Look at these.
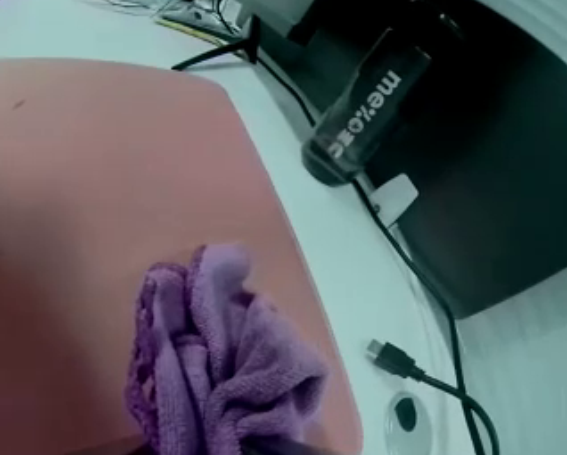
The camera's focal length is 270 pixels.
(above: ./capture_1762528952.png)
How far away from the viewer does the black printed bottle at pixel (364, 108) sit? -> About 259 mm
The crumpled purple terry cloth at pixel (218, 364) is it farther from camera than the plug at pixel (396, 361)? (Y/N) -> N
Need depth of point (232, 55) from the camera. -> About 495 mm
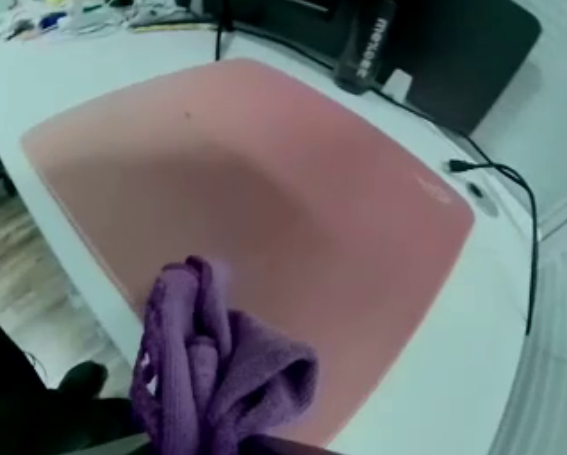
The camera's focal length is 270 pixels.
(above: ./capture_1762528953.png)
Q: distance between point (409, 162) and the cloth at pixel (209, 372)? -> About 373 mm
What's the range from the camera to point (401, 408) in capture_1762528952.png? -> About 178 mm
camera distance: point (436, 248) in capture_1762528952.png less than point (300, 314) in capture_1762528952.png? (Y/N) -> N
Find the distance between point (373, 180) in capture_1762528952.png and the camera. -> About 350 mm
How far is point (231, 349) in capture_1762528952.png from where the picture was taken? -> About 99 mm
